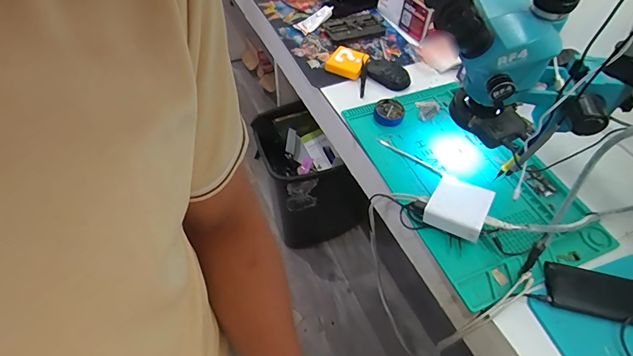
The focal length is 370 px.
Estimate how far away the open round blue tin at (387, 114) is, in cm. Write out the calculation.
Edge pixels: (373, 112), (405, 112)
Actual size: about 6.6 cm
Size in the image = 405 - 373 = 32 px
Distance from the camera = focal length * actual size / size in the image = 370 * 6.6 / 32 = 76.3 cm
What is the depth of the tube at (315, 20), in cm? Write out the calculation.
Edge pixels: (297, 29), (333, 7)
Actual size: about 11.0 cm
Size in the image = sqrt((333 - 297)^2 + (29 - 7)^2) = 42 px
Distance from the camera = focal length * actual size / size in the image = 370 * 11.0 / 42 = 96.9 cm
